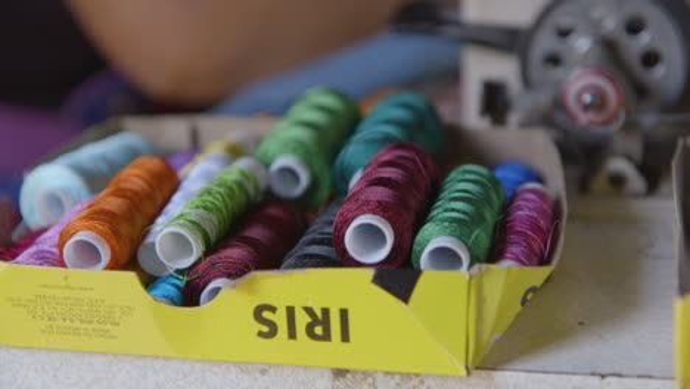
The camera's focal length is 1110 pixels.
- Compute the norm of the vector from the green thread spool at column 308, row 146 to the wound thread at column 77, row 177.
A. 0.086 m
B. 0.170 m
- A
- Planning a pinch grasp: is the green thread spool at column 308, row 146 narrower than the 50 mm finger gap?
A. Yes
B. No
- A
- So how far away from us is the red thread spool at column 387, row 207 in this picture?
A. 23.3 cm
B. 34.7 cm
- B
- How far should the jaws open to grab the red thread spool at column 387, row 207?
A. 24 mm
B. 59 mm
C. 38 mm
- A
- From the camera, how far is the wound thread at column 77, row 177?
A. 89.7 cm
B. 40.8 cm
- B
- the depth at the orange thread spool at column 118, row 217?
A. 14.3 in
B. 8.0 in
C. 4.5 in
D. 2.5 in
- A
